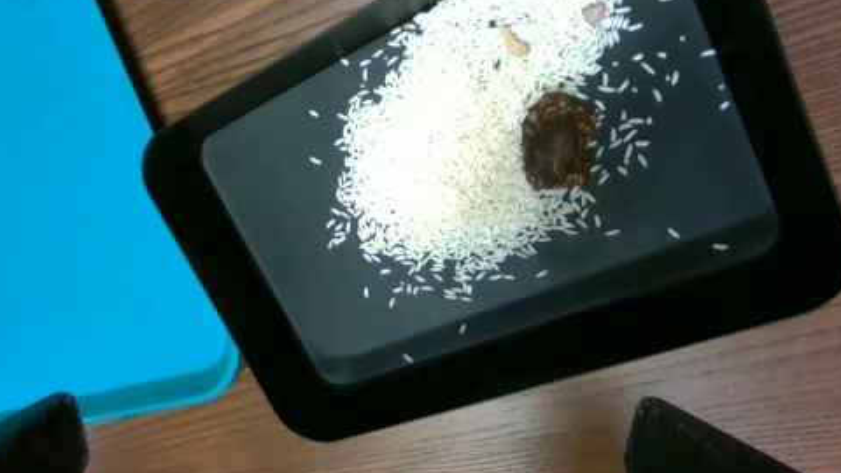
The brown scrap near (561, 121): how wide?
3.0 centimetres

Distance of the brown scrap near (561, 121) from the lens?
24.2 centimetres

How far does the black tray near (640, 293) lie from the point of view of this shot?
27.3 centimetres

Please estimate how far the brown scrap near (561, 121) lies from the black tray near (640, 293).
9.7 centimetres

